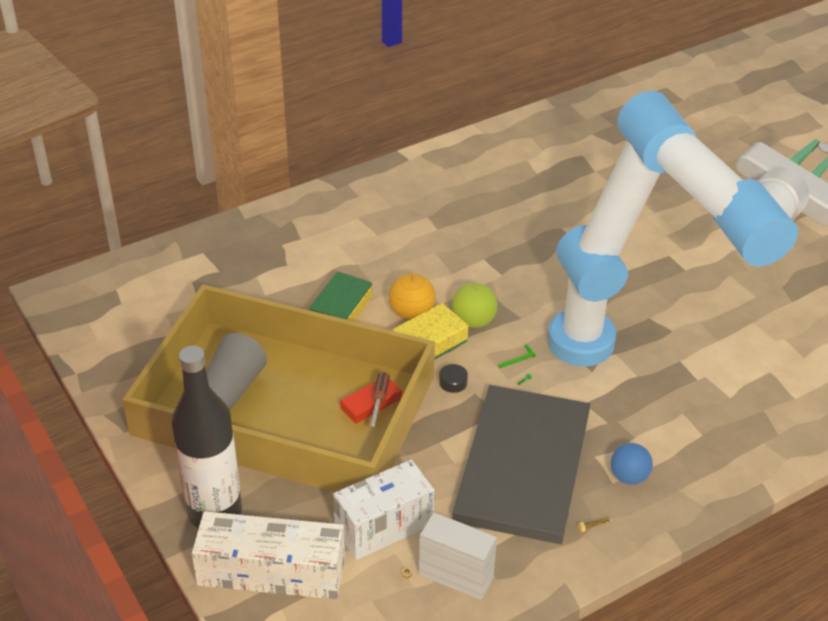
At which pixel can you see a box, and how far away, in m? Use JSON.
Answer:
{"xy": [269, 555], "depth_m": 1.678}

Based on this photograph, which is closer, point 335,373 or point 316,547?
point 316,547

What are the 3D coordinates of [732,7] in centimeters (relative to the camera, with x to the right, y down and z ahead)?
(101.5, -96.6, 420.8)

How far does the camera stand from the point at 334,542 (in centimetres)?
169.3

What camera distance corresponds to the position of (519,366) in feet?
6.656

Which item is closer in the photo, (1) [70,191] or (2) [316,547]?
(2) [316,547]

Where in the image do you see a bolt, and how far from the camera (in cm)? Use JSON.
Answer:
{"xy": [592, 523], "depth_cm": 179.8}

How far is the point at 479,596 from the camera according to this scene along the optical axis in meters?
1.710

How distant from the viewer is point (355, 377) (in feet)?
6.577

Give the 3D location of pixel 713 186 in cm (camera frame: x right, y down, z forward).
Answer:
(39.3, -16.2, 172.9)

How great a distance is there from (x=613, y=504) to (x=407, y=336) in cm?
39.1

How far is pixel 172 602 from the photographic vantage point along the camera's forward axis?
8.341 ft

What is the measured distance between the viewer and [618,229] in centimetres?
188.0

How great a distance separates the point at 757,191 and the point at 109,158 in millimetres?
2281

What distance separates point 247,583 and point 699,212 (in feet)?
3.514

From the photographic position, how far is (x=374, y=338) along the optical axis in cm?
198.7

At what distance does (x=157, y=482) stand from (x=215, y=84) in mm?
1350

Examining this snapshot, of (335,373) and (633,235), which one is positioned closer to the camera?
(335,373)

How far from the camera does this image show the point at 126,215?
11.180 ft
